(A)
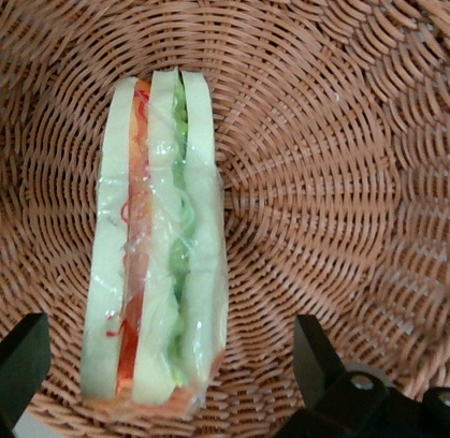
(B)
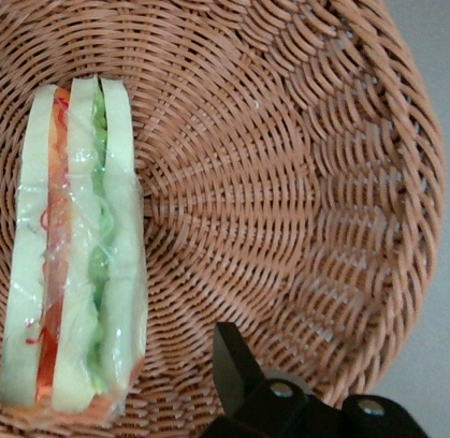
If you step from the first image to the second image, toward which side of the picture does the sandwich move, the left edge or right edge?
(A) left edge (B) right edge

A

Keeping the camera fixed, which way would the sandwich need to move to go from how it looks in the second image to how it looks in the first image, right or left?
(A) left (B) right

B

